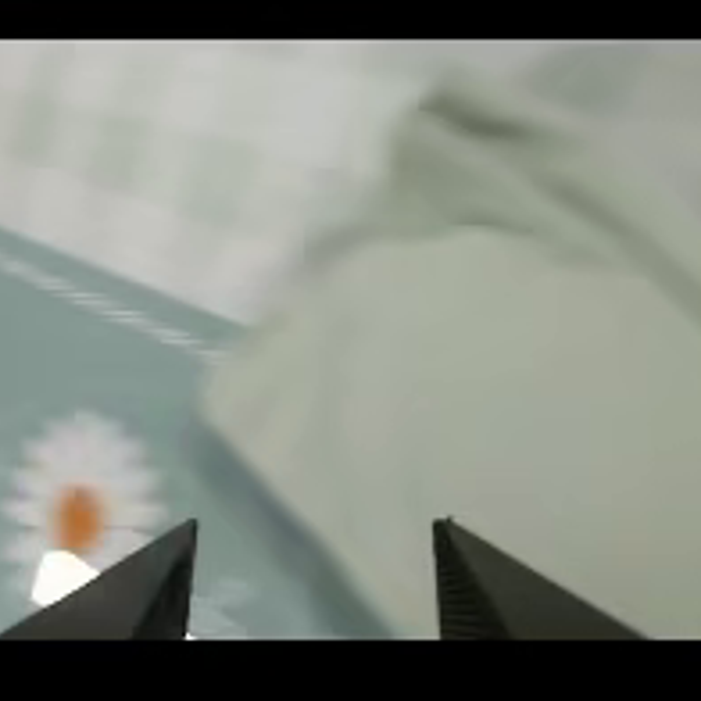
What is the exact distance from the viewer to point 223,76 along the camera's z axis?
401 millimetres

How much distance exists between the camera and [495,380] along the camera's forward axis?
319mm

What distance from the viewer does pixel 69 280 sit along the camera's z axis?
452 mm

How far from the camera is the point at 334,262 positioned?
0.361 metres

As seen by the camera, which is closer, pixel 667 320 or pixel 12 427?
pixel 667 320

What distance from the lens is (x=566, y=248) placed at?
30.8 centimetres

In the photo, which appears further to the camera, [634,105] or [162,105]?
[162,105]

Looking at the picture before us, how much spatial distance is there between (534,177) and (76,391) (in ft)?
0.889

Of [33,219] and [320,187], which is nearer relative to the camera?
[320,187]

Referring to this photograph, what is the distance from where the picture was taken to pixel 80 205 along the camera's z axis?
45.1 cm

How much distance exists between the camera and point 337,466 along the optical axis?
35.1cm

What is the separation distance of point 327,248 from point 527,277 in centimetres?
9.3

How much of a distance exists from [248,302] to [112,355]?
95 mm

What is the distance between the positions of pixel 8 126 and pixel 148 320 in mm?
174

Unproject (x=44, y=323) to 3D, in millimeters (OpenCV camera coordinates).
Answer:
(-176, -16, 464)

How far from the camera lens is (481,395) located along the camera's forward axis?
0.321 meters

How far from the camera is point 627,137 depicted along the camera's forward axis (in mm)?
297

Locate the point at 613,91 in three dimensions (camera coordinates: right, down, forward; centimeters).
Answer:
(9.3, -9.2, 30.2)

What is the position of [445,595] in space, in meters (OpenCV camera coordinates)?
(0.021, 0.055, 0.184)

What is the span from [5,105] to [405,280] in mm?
303

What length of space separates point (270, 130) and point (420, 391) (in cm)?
14.2
